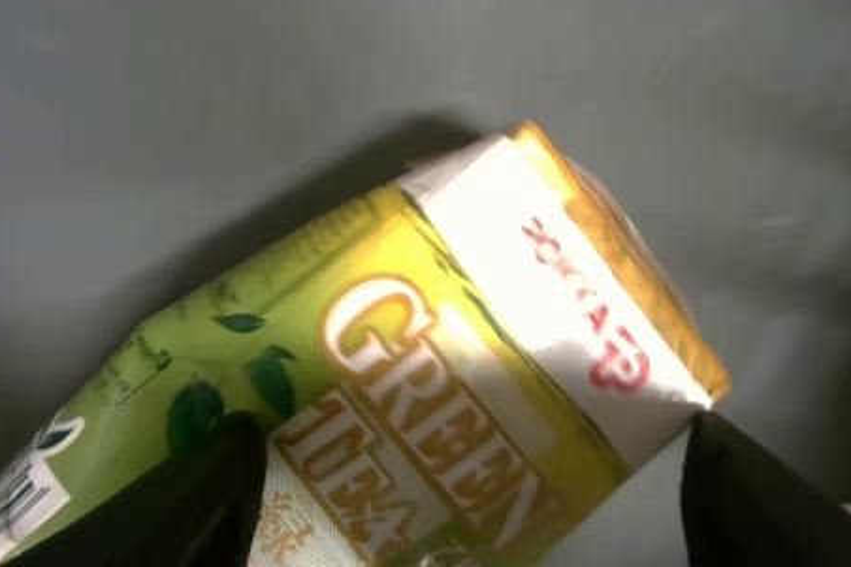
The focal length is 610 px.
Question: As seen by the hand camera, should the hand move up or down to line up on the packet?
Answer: up

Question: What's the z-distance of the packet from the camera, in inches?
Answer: 3.4

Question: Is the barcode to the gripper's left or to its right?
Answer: left

